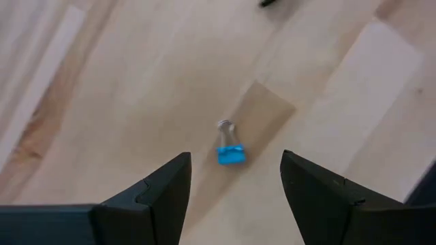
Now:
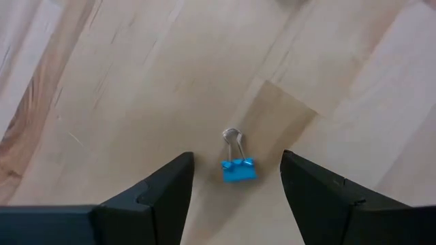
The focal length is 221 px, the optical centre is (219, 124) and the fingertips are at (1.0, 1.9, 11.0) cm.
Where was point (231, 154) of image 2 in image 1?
[224, 141]
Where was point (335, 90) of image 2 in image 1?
[311, 90]
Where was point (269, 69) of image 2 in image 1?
[257, 72]
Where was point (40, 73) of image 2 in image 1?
[64, 66]
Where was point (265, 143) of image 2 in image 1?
[253, 132]
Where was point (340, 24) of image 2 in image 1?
[316, 37]
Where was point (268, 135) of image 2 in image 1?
[256, 125]
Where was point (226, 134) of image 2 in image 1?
[221, 124]
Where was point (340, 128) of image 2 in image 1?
[314, 121]
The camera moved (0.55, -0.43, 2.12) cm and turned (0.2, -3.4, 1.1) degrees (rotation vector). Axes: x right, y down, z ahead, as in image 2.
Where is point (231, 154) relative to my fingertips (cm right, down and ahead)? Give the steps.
In image 1: (224, 141)
Lens distortion: small
With the camera's turn undone = (224, 141) rotated by (-0.2, 3.4, -1.1) degrees = (237, 142)
Parallax in y = 142 - 154 = -12 px
Pixels from centre = 142 - 124 = 18 px
Depth = (focal length * move down - pixels from centre * move ahead) / parallax = (221 * (-0.43) - 18 * 2.12) / (-12) = (-95.03 - 38.16) / (-12) = -133.19 / (-12) = 11.1 cm
Right of the camera = (x - centre x) * depth / focal length = (231 - 219) * 11.1 / 221 = 0.6 cm
Down from the camera = (y - centre y) * depth / focal length = (154 - 124) * 11.1 / 221 = 1.5 cm
From the fingertips = (right, down, depth) - fingertips = (0.6, 1.5, 11.1) - (1.0, 1.9, 11.0) = (-0.4, -0.4, 0.1) cm
Between the fingers? yes
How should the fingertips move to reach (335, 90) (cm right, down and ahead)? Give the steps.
In image 1: (311, 90)
Lens distortion: small
With the camera's turn undone = (311, 90) rotated by (-0.2, 3.4, -1.1) degrees = (326, 88)
Parallax in x = 326 - 335 = -9 px, too small to triangulate
Estimated depth: about 10.7 cm
Right of the camera = (x - centre x) * depth / focal length = (335 - 219) * 10.7 / 221 = 5.6 cm
Down from the camera = (y - centre y) * depth / focal length = (90 - 124) * 10.7 / 221 = -1.6 cm
From the fingertips = (right, down, depth) - fingertips = (5.6, -1.6, 10.7) - (1.0, 1.9, 11.0) = (4.6, -3.5, -0.3) cm
Between the fingers? no
